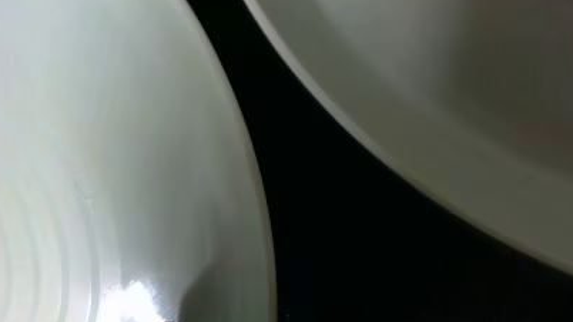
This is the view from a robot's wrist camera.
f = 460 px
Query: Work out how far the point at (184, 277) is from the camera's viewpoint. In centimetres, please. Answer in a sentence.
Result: The point at (184, 277) sits 9.5 cm from the camera.
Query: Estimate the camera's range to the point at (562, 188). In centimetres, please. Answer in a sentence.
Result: The picture puts the point at (562, 188) at a depth of 8.6 cm.
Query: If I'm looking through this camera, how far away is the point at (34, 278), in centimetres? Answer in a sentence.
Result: The range from the camera to the point at (34, 278) is 10.0 cm.
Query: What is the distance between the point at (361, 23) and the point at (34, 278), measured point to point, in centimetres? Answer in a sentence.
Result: The vector from the point at (361, 23) to the point at (34, 278) has a length of 8.9 cm.
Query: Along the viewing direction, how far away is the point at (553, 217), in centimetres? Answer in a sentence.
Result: By my estimate, the point at (553, 217) is 8.4 cm from the camera.
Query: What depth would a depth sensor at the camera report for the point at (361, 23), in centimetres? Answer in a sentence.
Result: The distance between the lens and the point at (361, 23) is 8.9 cm.
